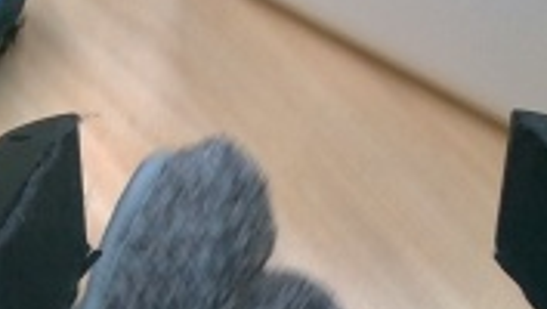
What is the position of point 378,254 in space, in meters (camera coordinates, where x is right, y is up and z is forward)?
(0.035, -0.033, 0.232)

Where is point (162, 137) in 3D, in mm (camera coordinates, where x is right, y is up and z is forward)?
(-41, 6, 243)

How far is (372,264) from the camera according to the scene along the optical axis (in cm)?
22.9

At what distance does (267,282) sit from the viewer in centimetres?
16.7

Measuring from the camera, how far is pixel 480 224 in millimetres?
246

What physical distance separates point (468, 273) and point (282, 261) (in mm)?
64

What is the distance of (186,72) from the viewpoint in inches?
10.29

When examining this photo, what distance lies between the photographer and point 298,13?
0.931 feet

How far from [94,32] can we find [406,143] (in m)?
0.131

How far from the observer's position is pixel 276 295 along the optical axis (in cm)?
16.6

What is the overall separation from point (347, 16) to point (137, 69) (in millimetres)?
86

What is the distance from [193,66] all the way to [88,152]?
0.057 metres

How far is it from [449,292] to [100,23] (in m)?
0.167

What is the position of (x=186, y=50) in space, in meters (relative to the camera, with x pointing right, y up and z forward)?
(-0.035, 0.042, 0.268)

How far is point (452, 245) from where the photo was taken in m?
0.239

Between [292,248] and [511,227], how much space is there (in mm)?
131

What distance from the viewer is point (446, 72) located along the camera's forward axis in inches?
10.43

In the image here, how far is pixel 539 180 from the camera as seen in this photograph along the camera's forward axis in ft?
0.302
